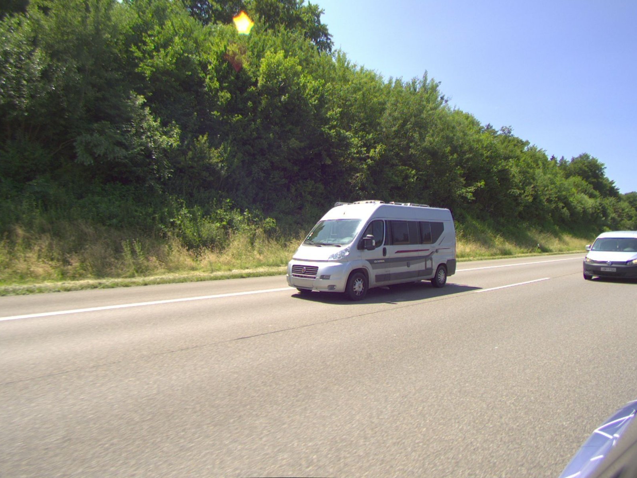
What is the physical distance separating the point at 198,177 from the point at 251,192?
11.3 ft

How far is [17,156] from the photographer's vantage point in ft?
52.7

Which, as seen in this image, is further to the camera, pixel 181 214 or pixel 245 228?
pixel 245 228

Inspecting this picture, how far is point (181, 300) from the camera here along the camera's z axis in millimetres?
9028

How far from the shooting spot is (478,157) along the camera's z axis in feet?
149

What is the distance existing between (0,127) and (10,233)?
315 inches

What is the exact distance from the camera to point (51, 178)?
1779cm

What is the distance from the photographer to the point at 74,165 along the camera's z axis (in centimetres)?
1816

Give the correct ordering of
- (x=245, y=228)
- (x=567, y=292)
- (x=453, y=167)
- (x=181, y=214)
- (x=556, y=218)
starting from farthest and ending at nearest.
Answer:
(x=556, y=218) → (x=453, y=167) → (x=245, y=228) → (x=181, y=214) → (x=567, y=292)

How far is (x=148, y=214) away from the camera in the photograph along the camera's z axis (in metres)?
17.8

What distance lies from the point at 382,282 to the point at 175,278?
271 inches

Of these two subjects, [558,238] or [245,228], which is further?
[558,238]

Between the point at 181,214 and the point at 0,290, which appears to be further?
the point at 181,214

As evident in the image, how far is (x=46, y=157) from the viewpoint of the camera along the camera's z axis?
674 inches

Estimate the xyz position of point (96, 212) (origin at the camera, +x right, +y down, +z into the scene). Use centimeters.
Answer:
(-926, -107, 1580)

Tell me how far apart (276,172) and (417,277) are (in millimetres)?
16088

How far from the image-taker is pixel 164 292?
10.2 meters

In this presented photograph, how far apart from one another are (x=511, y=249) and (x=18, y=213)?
125ft

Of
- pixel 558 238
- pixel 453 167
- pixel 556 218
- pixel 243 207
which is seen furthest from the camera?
pixel 556 218

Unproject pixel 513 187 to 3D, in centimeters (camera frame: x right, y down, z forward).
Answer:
(2440, -632, 5167)

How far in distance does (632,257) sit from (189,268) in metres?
16.2

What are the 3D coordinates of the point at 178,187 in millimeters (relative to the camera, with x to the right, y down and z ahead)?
(-7393, -2594, 20327)

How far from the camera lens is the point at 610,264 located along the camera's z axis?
14.9 meters
